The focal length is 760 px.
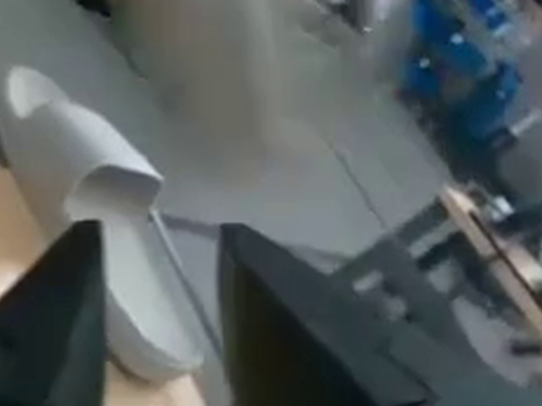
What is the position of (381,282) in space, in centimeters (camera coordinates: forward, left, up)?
(339.6, -43.2, -32.1)

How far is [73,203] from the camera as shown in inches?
20.29

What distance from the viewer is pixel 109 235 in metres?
0.53

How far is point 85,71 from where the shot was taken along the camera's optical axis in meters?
3.31

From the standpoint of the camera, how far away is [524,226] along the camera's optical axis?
349.9cm

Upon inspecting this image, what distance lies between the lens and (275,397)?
0.288 feet

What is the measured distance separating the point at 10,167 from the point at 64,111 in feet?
0.18

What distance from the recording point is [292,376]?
83 mm

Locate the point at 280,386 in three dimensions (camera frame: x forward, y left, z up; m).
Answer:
(0.086, 0.000, -0.019)

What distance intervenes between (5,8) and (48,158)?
2.83m

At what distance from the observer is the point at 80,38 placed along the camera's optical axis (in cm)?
348.4

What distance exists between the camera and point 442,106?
504.1 cm

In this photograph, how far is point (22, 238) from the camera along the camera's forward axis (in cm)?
49.2

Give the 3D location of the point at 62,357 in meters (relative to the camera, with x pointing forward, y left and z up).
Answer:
(0.067, 0.018, -0.014)

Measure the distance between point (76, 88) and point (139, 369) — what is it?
109.93 inches

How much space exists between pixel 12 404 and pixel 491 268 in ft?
9.92
